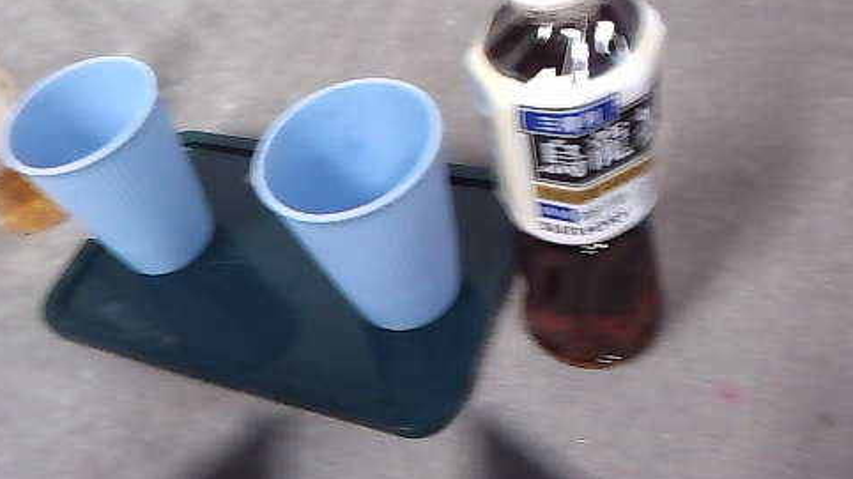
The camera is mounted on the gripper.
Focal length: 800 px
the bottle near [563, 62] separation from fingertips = 153 mm
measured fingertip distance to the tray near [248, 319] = 303 mm
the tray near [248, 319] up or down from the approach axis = down
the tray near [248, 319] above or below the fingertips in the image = above
